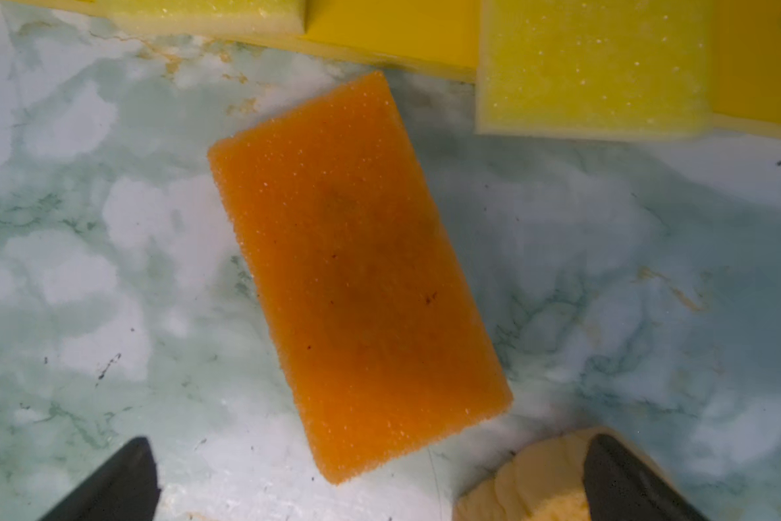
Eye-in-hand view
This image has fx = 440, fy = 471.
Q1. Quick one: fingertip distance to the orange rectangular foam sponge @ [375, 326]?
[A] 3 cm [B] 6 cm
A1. [B]

